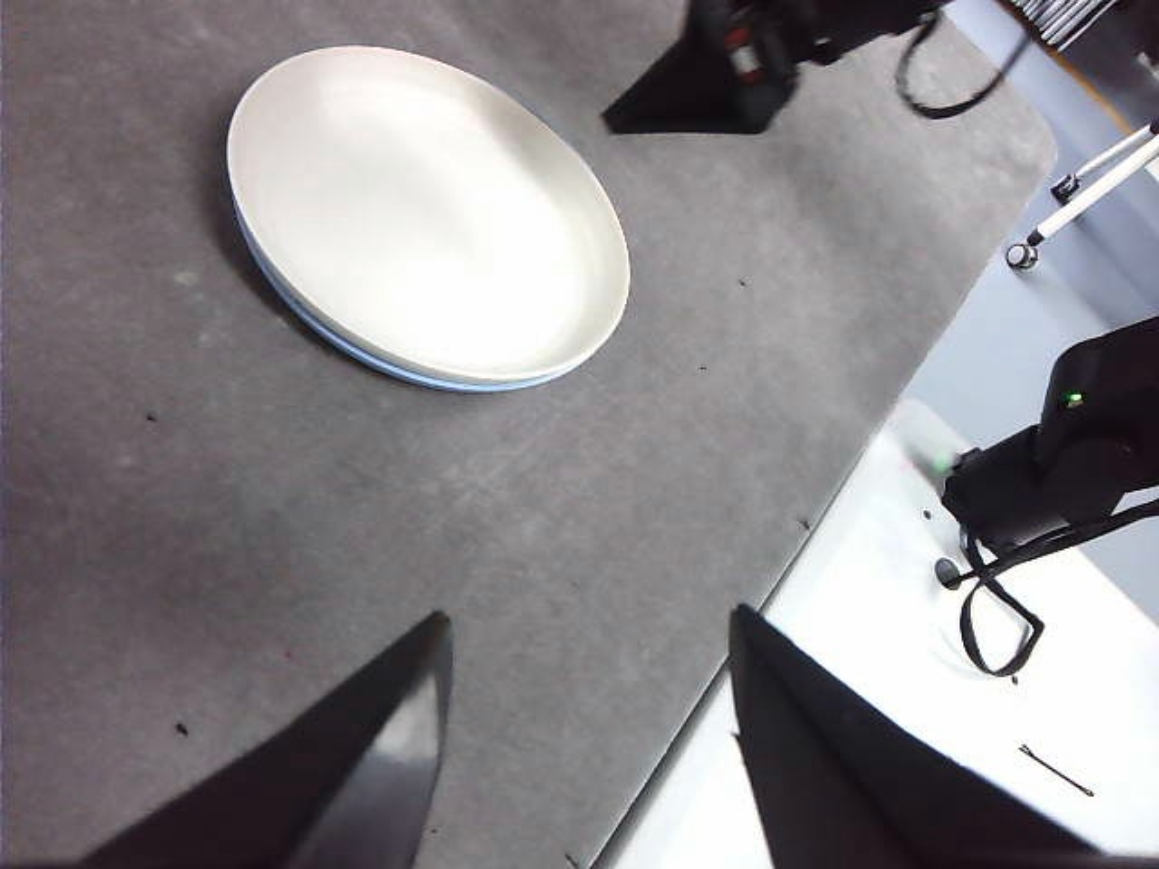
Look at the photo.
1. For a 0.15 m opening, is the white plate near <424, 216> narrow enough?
No
